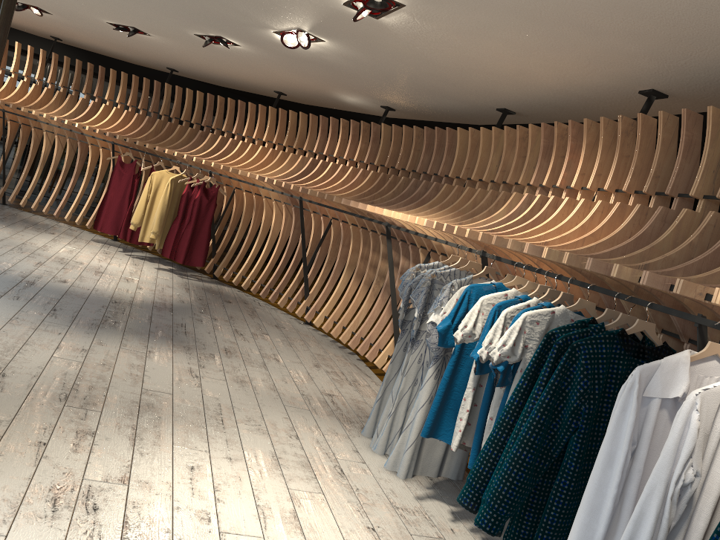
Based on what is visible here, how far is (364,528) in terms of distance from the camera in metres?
3.21

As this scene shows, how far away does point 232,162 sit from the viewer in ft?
29.2

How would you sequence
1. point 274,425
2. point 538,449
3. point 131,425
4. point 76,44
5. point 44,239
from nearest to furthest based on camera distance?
point 538,449 → point 131,425 → point 274,425 → point 44,239 → point 76,44

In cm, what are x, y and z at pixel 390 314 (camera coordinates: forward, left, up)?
(679, -31, -46)

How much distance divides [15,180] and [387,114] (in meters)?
7.53

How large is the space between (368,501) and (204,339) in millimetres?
2780

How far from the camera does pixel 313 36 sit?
217 inches

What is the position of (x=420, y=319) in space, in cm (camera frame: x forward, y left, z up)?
(416, -38, -31)

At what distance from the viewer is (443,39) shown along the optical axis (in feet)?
14.9

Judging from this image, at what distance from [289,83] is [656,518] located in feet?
23.6

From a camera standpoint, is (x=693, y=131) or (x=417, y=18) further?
(x=417, y=18)

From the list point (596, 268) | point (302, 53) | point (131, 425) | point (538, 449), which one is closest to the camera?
point (538, 449)

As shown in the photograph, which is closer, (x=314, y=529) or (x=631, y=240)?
(x=314, y=529)

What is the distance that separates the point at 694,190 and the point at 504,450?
180 cm

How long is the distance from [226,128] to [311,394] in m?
5.47

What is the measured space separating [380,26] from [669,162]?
2.18 m

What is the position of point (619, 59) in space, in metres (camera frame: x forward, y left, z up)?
(3.91, -1.55, 1.26)

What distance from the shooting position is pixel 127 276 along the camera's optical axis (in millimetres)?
7627

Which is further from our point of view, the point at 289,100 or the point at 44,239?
the point at 289,100

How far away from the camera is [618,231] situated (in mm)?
3796

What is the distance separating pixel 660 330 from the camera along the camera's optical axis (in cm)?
331

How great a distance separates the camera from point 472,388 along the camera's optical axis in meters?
3.49

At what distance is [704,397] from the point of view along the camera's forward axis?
2.05 metres
